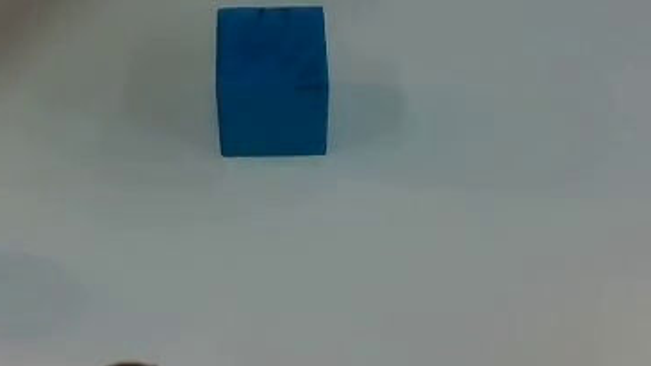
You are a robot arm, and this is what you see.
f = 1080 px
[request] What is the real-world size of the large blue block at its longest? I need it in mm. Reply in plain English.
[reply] Around 68 millimetres long.
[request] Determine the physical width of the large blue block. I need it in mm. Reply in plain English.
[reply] Around 48 millimetres across.
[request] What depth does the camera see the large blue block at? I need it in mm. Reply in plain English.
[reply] Roughly 468 millimetres from the viewpoint.
